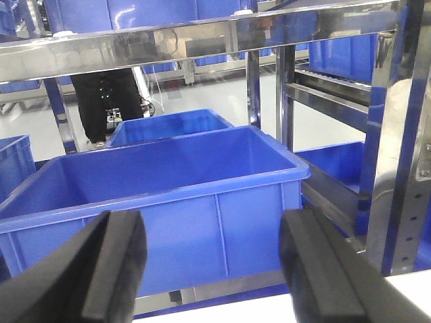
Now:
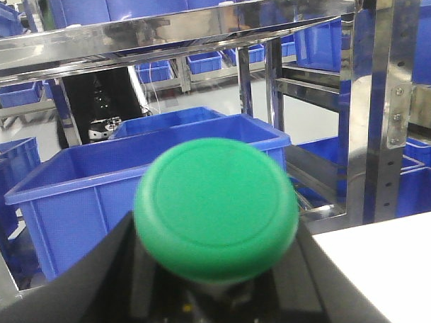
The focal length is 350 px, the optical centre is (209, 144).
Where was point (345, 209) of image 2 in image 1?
[364, 245]
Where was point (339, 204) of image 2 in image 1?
[357, 238]
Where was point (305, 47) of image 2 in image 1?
[320, 49]
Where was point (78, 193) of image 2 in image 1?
[64, 225]
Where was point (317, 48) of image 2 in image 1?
[333, 51]
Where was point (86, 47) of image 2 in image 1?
[75, 63]
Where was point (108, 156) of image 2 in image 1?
[103, 168]
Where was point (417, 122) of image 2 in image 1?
out of view
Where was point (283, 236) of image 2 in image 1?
out of view
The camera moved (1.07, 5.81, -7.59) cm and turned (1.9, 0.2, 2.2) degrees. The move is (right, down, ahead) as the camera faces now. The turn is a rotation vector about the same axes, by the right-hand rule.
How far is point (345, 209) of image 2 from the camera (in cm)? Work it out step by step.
Match in image 1: (364, 245)
Lens distortion: small
Corrected for the turn = (364, 245) rotated by (-1.9, -0.2, -2.2) degrees = (368, 251)
Shift in y = 251 - 209 = 42 px
Pixels from centre = 251 - 144 = 107 px
Depth = (focal length * move down - pixels from centre * move ahead) / shift = (350 * 5.81 - 107 * (-7.59)) / 42 = (2033.5 - (-812.13)) / 42 = 2845.63 / 42 = 67.8 cm
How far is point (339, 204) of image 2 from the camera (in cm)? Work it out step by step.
Match in image 1: (357, 238)
Lens distortion: small
Corrected for the turn = (357, 238) rotated by (-1.9, -0.2, -2.2) degrees = (361, 245)
Shift in y = 245 - 204 = 41 px
Pixels from centre = 245 - 144 = 101 px
Depth = (focal length * move down - pixels from centre * move ahead) / shift = (350 * 5.81 - 101 * (-7.59)) / 41 = (2033.5 - (-766.59)) / 41 = 2800.09 / 41 = 68.3 cm
